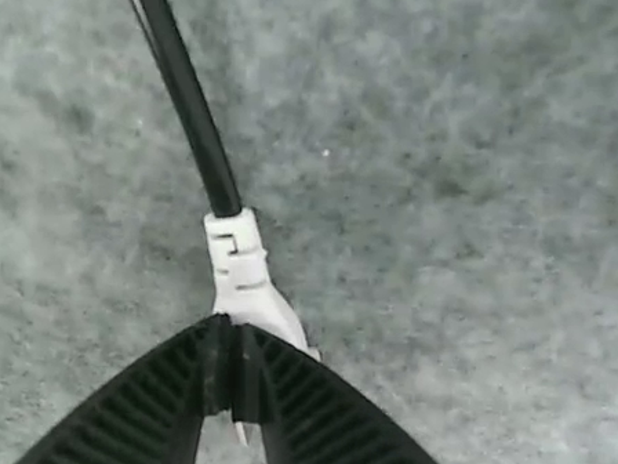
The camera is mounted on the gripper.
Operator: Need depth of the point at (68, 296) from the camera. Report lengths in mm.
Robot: The point at (68, 296) sits about 130 mm away.
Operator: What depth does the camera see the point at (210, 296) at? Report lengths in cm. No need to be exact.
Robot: The camera is 13 cm from the point at (210, 296).
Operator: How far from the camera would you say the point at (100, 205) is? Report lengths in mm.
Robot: Roughly 119 mm from the viewpoint.
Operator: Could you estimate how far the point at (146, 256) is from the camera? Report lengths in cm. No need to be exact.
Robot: The depth is 12 cm.
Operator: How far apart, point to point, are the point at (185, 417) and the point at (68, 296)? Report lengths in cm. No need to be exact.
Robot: That's roughly 4 cm.
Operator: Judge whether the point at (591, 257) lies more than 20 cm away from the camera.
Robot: nope
